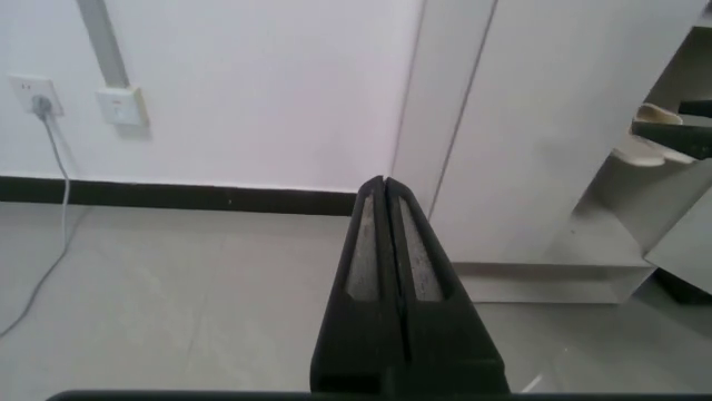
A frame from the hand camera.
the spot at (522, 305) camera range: 89 cm
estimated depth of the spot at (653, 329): 88 cm
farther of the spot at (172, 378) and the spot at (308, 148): the spot at (308, 148)
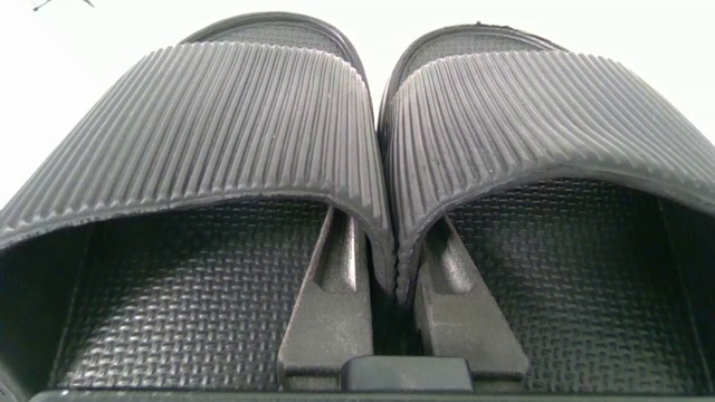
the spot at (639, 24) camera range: 30 cm
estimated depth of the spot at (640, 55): 28 cm
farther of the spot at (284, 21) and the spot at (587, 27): the spot at (587, 27)
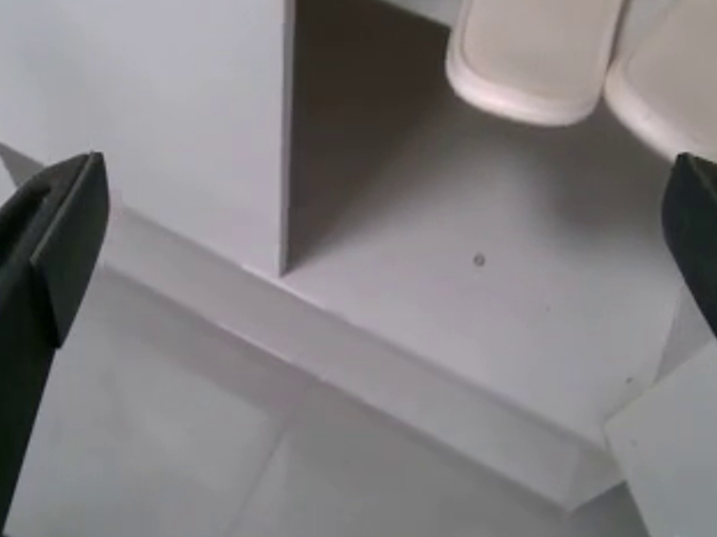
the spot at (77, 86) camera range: 48 cm
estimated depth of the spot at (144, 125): 48 cm
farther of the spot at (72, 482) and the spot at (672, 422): the spot at (72, 482)
